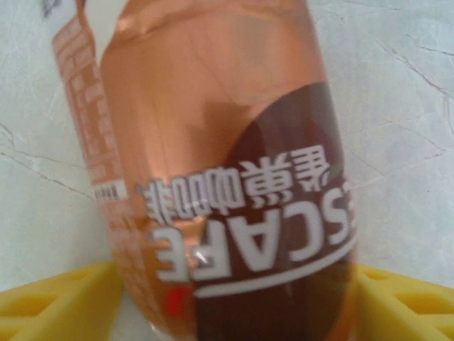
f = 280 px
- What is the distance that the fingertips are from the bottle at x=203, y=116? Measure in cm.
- around 5.7 centimeters
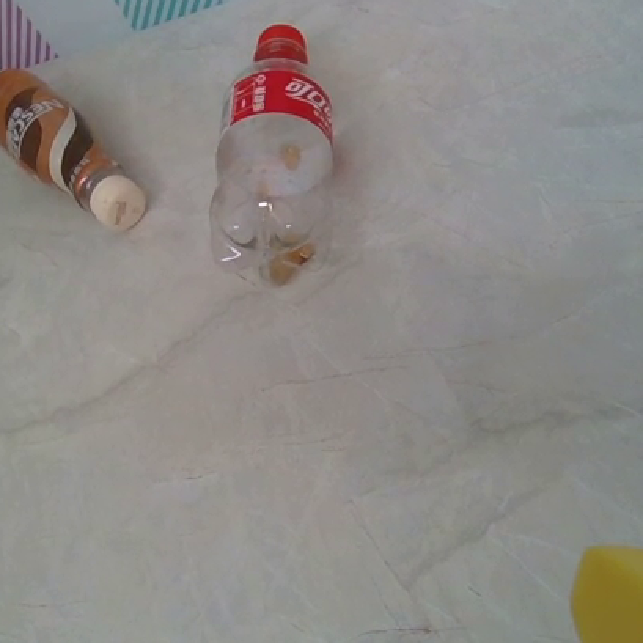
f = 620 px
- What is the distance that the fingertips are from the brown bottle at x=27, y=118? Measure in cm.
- around 39.8 centimeters
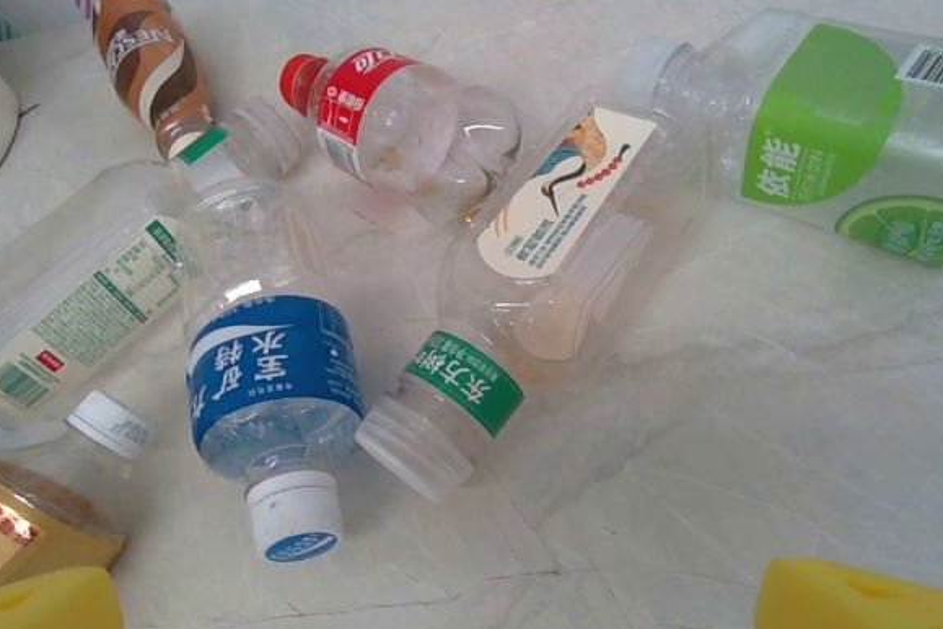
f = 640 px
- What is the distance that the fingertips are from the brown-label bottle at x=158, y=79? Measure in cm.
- around 37.6 centimeters
